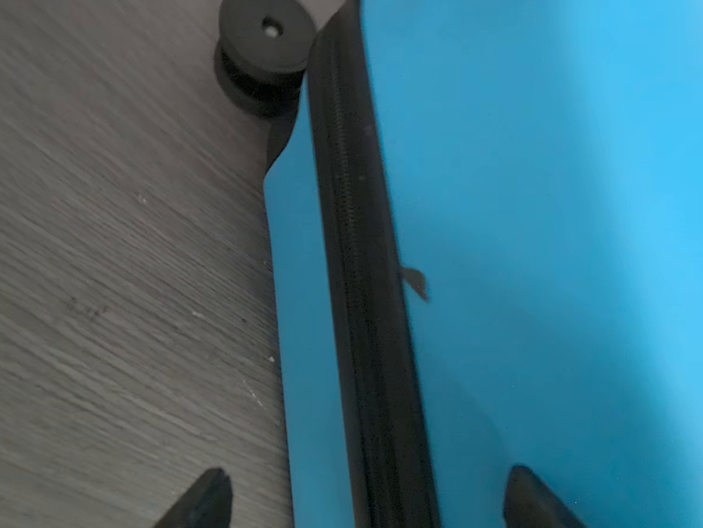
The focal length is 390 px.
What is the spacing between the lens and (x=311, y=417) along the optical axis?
173 millimetres

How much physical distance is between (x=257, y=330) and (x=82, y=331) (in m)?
0.08

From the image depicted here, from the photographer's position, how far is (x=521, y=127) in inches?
3.95

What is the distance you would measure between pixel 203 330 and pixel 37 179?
100 mm

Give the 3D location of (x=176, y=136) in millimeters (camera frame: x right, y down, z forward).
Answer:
(-100, -68, 229)

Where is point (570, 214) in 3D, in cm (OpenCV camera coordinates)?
(5.1, -1.1, 9.0)

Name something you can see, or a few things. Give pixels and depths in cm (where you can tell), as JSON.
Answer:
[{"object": "black zipper band", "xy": [352, 238]}, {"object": "blue shell", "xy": [607, 297], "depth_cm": 8.3}]

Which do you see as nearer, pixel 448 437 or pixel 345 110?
pixel 448 437

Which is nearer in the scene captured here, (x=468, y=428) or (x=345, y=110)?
(x=468, y=428)

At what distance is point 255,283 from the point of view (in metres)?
0.23

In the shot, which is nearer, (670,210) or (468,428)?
(670,210)

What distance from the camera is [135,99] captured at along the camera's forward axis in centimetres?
22.2

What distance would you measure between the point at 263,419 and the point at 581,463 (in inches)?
6.71

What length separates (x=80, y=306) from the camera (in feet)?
0.60

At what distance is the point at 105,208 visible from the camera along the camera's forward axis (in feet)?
0.66

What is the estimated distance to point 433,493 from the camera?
111mm

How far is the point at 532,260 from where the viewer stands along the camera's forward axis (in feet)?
0.31
